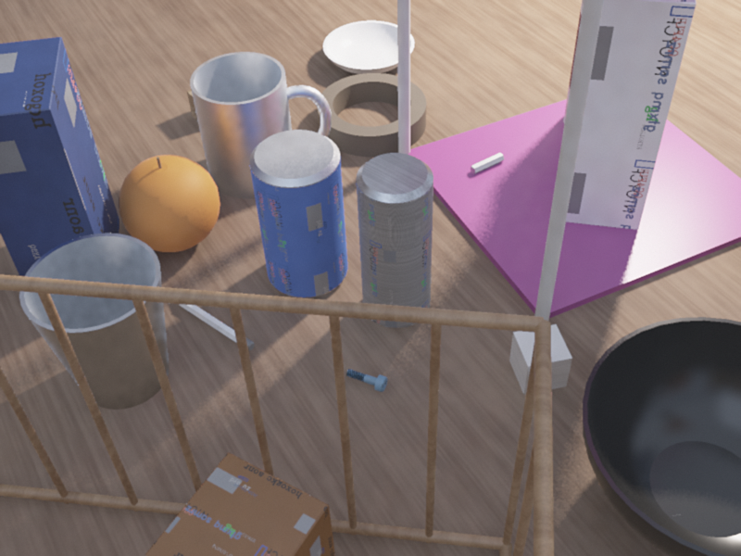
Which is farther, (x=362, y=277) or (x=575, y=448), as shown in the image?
(x=362, y=277)

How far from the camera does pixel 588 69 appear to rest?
50.7 cm

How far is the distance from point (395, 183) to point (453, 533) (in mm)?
229

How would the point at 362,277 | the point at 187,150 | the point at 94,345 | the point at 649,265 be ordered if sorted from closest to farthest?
1. the point at 94,345
2. the point at 362,277
3. the point at 649,265
4. the point at 187,150

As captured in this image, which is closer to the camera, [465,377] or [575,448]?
[575,448]

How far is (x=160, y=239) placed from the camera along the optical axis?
699 millimetres

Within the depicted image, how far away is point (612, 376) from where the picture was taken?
0.572 metres

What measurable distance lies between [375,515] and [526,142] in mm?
409

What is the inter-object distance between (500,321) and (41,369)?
40.7 centimetres

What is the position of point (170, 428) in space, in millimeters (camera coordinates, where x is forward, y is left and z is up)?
(613, 141, -106)

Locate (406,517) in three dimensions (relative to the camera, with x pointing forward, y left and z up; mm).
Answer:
(559, -23, -154)

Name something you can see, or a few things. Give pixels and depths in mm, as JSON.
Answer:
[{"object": "bolt", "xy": [369, 379], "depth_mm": 628}]

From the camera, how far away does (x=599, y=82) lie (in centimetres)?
64.0

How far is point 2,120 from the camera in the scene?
57.5 centimetres

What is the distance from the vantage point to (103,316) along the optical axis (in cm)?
64.7

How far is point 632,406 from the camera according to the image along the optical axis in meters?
0.586

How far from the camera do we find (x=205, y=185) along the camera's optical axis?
2.316 ft

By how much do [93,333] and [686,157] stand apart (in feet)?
1.791
